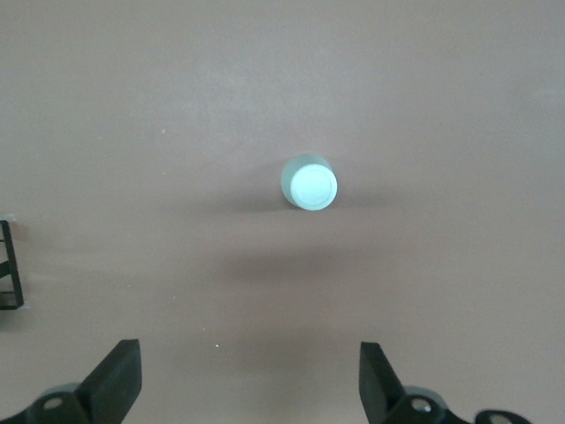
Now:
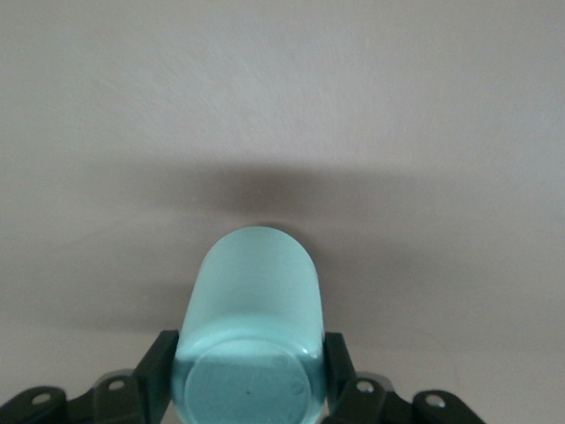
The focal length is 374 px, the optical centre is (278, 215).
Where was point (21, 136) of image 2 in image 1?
[188, 113]
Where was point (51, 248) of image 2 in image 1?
[203, 164]
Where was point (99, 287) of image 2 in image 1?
[227, 181]
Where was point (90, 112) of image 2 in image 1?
[218, 98]
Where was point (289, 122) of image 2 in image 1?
[307, 92]
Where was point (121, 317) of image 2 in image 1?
[238, 194]
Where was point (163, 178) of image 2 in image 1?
[252, 124]
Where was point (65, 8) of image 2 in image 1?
[205, 54]
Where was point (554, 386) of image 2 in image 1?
[452, 207]
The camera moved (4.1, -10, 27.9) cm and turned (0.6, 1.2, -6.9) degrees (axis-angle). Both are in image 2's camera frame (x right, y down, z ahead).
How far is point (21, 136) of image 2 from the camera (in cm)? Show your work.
Same point in image 1: (188, 113)
Lens distortion: small
Without the rotation = (188, 113) rotated by (-0.6, -1.2, 6.9) degrees = (193, 106)
Disparity in x = 193 − 21 = 172 px
Pixels from centre = 193 − 278 = -85 px
Depth = (focal length × move right − pixels from centre × move ahead) / disparity = (374 × 4.1 − (-85) × 27.9) / 172 = (1533.4 − (-2371.5)) / 172 = 3904.9 / 172 = 22.7 cm
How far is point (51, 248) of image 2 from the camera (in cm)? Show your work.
Same point in image 1: (203, 164)
Lens distortion: small
Without the rotation = (203, 164) rotated by (-0.6, -1.2, 6.9) degrees = (201, 159)
Disparity in x = 201 − 51 = 150 px
Pixels from centre = 201 − 278 = -77 px
Depth = (focal length × move right − pixels from centre × move ahead) / disparity = (374 × 4.1 − (-77) × 27.9) / 150 = (1533.4 − (-2148.3)) / 150 = 3681.7 / 150 = 24.5 cm
